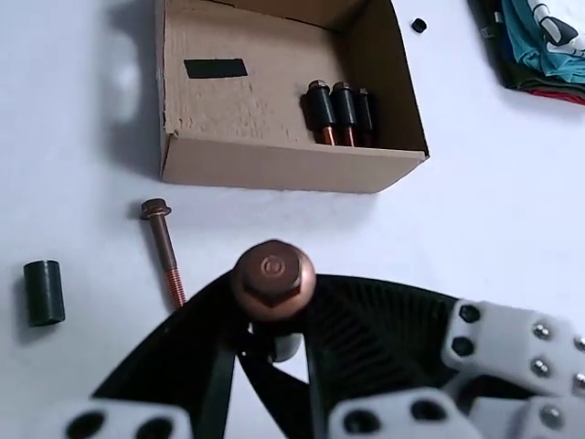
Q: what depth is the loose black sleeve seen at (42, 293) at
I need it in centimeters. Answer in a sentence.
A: I'd say 23.4 cm.
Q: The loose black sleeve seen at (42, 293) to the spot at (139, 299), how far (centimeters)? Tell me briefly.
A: 5.4 cm or so.
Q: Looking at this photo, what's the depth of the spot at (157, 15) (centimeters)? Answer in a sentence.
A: The camera is 29.4 cm from the spot at (157, 15).
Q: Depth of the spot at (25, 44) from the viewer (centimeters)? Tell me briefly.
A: Somewhere near 30.5 cm.
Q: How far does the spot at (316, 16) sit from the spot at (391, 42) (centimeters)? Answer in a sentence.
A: It's about 8.9 cm.
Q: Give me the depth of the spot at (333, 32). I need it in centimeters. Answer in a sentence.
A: It's roughly 42.7 cm from the lens.
